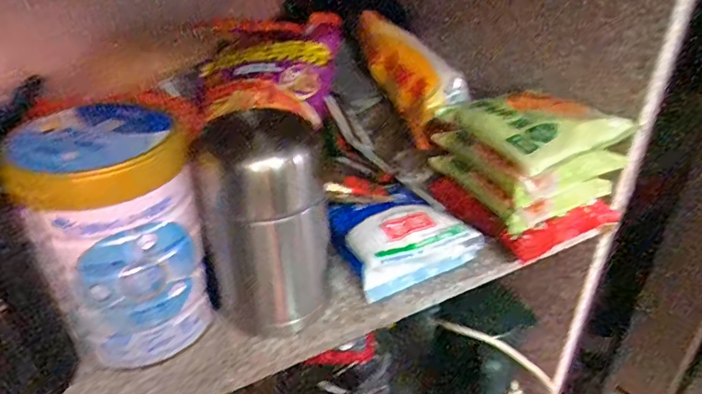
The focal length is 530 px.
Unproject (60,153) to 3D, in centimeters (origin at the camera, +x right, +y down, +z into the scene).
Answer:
(-20.1, -3.0, 36.8)

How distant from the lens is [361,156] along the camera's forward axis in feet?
2.052

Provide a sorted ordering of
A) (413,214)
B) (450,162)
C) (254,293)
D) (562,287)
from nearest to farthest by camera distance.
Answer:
(254,293), (413,214), (450,162), (562,287)

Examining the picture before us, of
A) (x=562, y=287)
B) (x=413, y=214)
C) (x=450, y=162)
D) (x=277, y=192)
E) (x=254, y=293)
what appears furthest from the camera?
(x=562, y=287)

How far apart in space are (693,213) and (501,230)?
210 mm

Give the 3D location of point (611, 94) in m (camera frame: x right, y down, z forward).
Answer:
(0.291, -0.114, 0.594)

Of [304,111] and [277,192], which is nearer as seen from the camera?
[277,192]

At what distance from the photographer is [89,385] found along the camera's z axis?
1.401 feet

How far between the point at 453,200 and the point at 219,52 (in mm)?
351

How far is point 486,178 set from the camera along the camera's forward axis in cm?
56.8

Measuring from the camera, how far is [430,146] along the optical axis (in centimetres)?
64.4

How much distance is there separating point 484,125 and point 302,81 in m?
0.238

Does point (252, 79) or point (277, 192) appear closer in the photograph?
point (277, 192)

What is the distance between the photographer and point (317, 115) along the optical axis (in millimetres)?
644

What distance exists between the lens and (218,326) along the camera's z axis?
1.569 feet

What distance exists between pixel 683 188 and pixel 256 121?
0.436m

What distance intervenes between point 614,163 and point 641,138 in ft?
0.116

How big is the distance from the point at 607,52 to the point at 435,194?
0.241 metres

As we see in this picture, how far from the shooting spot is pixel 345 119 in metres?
0.657

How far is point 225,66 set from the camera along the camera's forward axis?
68.1cm

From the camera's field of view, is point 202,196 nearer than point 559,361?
Yes

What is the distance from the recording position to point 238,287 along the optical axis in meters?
0.463

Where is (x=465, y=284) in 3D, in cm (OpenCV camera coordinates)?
(11.3, 8.6, 52.4)
